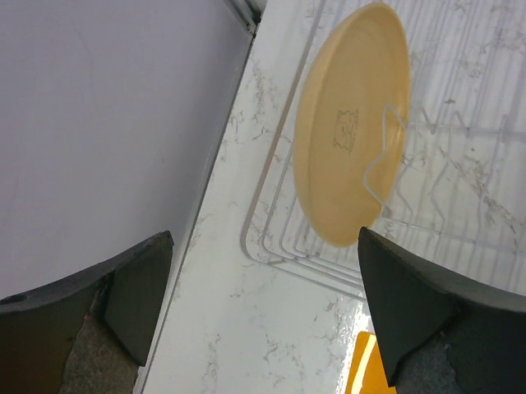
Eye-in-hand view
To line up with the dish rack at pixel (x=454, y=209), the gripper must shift right.
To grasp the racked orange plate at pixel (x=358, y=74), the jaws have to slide right.
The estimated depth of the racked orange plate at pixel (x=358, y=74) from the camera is 28 cm.
